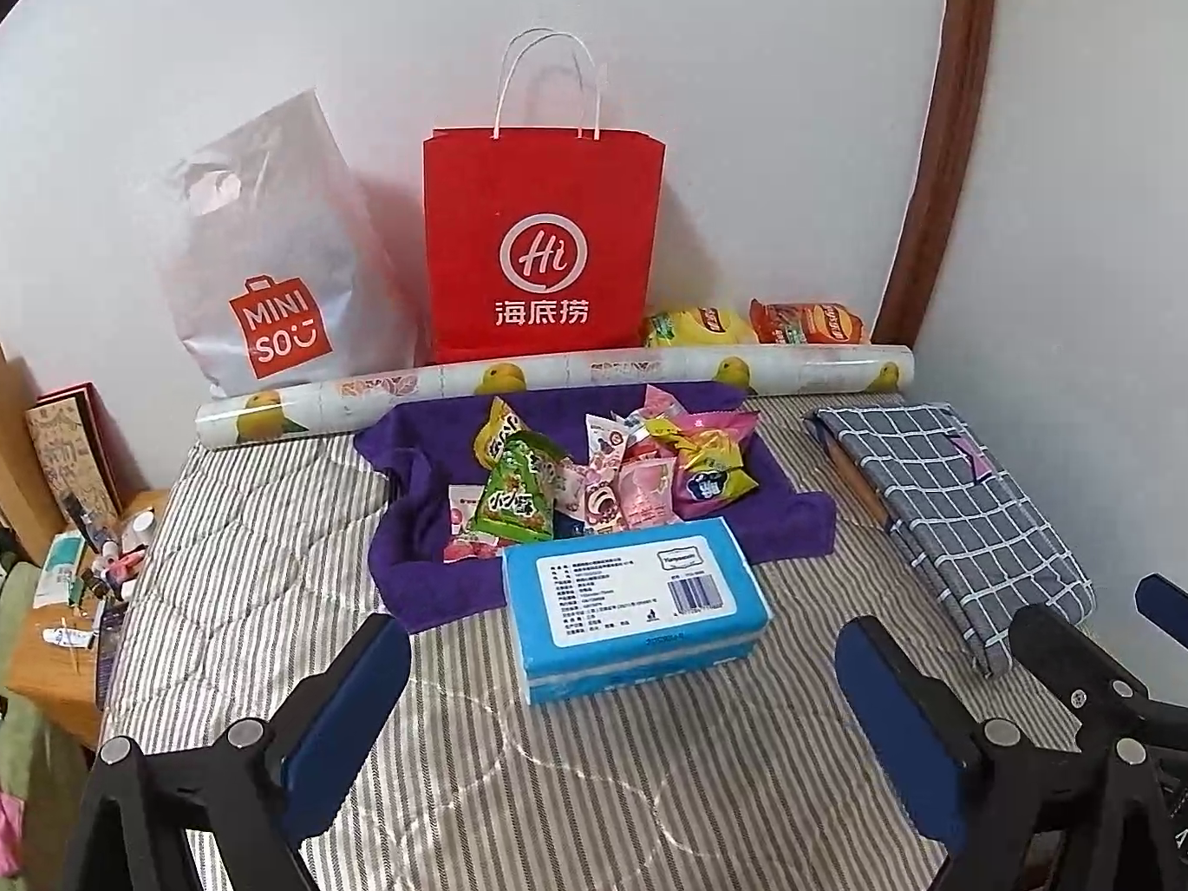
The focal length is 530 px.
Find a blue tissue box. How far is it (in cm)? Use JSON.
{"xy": [615, 609], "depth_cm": 30.9}
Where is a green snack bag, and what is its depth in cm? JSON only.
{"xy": [513, 511], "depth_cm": 36.8}
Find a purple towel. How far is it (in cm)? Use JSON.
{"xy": [422, 444], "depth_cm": 47.6}
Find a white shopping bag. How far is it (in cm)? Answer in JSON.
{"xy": [277, 280], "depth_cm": 38.6}
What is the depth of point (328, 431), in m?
0.472
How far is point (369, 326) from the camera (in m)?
0.467
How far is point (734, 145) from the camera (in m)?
0.573
